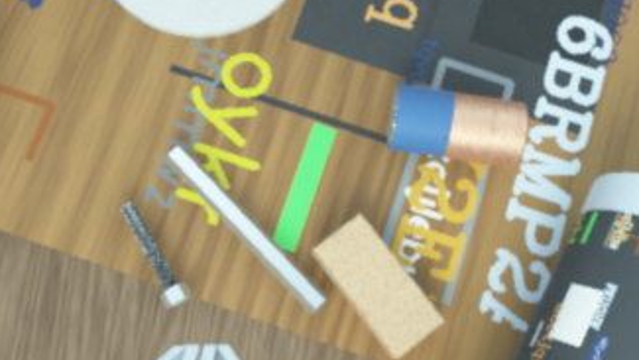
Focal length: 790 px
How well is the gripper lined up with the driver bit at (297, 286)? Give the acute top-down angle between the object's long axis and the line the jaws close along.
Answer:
47 deg.
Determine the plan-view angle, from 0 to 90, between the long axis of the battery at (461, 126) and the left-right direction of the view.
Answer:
9 deg.
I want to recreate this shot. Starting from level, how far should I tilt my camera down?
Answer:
77 deg.
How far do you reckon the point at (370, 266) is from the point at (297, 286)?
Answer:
2.9 centimeters.
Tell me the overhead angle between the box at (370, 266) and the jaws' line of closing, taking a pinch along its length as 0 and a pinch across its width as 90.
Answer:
53 deg.
